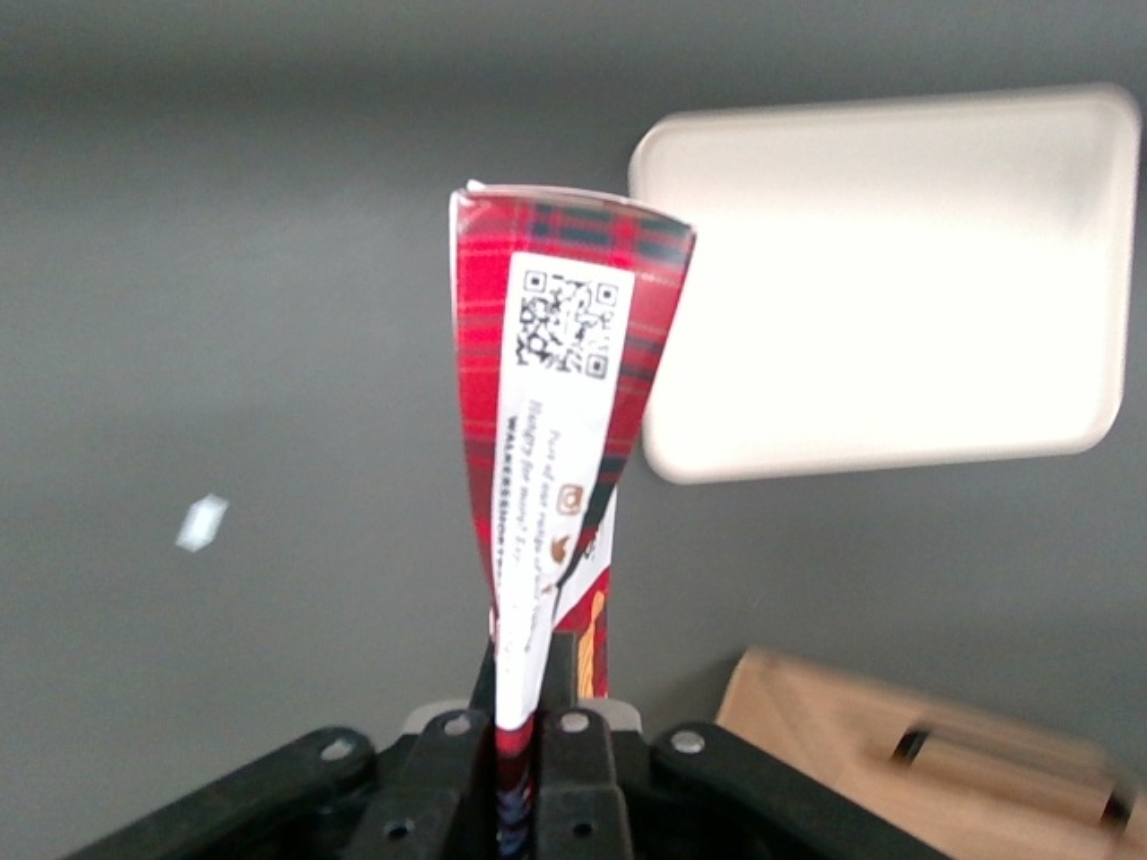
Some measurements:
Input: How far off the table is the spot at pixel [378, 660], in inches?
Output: 0.0
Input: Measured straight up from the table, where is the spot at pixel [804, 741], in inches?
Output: 5.2
